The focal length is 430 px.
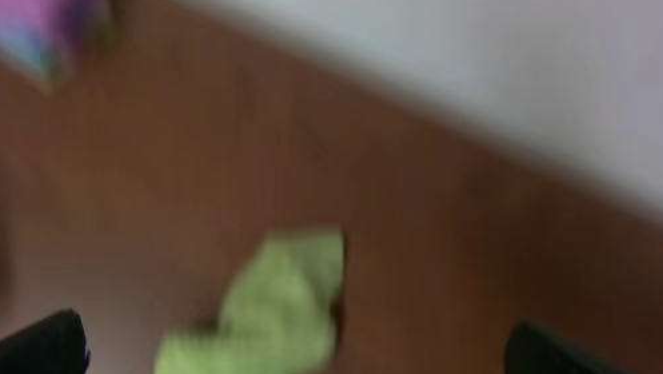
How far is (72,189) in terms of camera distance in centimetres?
50.6

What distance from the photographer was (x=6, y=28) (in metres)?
0.488

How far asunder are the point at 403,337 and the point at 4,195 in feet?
1.658

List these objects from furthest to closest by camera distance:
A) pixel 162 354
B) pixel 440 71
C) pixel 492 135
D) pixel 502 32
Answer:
1. pixel 492 135
2. pixel 440 71
3. pixel 502 32
4. pixel 162 354

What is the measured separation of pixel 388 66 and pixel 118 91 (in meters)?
0.375

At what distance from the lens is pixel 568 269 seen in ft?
1.839

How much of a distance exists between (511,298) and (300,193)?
0.929 feet

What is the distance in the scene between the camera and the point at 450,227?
0.560m

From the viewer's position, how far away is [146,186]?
52.2 centimetres

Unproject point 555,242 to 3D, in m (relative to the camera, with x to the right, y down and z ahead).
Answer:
(0.282, 0.071, 0.573)

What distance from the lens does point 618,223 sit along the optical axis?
0.597m

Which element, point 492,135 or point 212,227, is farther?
point 492,135

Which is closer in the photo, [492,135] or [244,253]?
[244,253]

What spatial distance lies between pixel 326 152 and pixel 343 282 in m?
0.171

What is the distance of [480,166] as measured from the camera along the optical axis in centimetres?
60.2

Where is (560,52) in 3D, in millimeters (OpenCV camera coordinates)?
(247, -145, 492)

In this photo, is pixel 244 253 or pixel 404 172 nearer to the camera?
pixel 244 253

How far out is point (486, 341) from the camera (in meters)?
0.509

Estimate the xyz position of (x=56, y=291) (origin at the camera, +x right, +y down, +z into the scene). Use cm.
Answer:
(-31.0, 11.8, 45.8)

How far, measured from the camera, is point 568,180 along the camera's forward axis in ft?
2.007

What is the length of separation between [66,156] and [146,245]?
162 mm

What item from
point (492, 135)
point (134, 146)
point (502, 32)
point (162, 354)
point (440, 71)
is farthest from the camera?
point (492, 135)

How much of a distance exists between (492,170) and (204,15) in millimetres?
473
